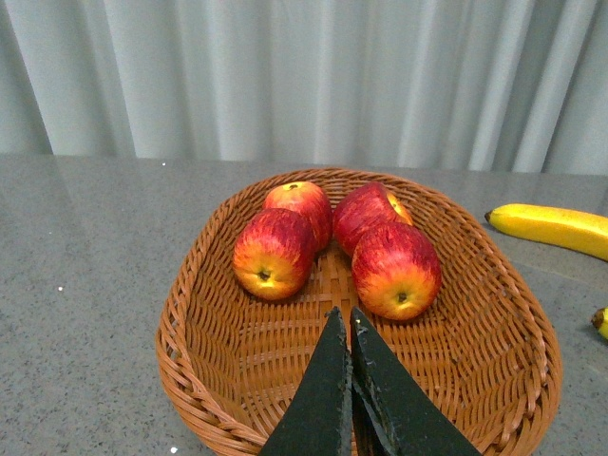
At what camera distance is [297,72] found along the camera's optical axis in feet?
1.899

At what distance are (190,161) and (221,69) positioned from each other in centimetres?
15.6

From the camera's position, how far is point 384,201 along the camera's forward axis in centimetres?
31.5

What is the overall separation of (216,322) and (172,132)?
18.37 inches

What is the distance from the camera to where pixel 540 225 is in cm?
41.1

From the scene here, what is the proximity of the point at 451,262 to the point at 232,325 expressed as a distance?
0.187 metres

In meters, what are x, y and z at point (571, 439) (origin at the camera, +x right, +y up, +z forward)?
(0.162, -0.124, 0.228)

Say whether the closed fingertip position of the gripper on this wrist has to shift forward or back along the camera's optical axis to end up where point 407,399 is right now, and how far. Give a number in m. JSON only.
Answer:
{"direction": "back", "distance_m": 0.035}

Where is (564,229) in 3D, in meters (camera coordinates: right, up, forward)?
(0.279, 0.005, 0.401)

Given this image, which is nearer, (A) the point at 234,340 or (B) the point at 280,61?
(A) the point at 234,340

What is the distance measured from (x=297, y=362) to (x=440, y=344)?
10.5 centimetres

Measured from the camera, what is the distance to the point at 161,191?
524mm

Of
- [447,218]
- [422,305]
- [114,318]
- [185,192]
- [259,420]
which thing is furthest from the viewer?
[185,192]

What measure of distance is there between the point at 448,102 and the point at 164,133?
0.462 m

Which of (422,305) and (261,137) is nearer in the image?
(422,305)

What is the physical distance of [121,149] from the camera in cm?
67.7

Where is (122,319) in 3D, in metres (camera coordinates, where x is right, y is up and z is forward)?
(-0.149, -0.070, 0.309)

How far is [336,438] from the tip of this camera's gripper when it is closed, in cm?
4.4

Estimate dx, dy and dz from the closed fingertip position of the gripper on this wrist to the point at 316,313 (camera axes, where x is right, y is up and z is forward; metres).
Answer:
(0.002, -0.042, 0.201)

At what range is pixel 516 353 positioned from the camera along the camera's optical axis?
0.713 ft

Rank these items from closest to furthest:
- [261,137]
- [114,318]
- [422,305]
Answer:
[422,305], [114,318], [261,137]

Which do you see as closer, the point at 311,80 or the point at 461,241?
the point at 461,241

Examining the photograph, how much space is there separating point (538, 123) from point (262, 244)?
0.526m

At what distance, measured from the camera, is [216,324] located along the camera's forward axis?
257 millimetres

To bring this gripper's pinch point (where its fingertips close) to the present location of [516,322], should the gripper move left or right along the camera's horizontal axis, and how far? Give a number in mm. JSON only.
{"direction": "right", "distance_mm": 120}

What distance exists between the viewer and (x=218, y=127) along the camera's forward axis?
0.620 metres

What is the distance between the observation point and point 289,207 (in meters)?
0.328
